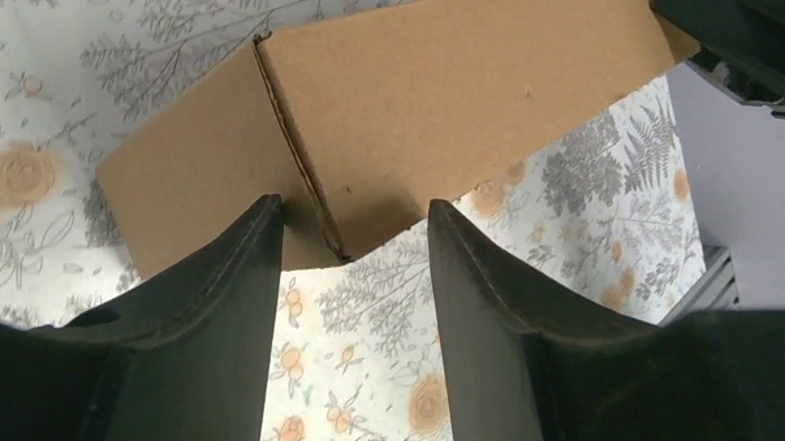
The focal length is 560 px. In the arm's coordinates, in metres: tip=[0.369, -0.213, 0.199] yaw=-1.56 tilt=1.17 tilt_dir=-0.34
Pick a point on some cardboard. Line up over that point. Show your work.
Cardboard: at (383, 106)
Going straight down, the gripper lands at: (360, 208)
Error right in the picture ≈ 0.005 m
Error up in the picture ≈ 0.028 m
Picture right, in the arm's axes = (cos(yaw), sin(yaw)) = (cos(-1.56), sin(-1.56)) = (0.011, -1.000)
Picture up, in the arm's axes = (-sin(yaw), cos(yaw)) = (1.000, 0.011)
Move = error right · picture right + error up · picture up = 0.005 · (0.011, -1.000) + 0.028 · (1.000, 0.011) = (0.028, -0.005) m
Goal = tip + move = (0.369, -0.213) + (0.028, -0.005) = (0.397, -0.218) m
Length of the move = √(0.028² + (-0.005)²) = 0.028 m
Lined up to begin with (within 0.02 m)? 0.028 ≥ 0.02, so no
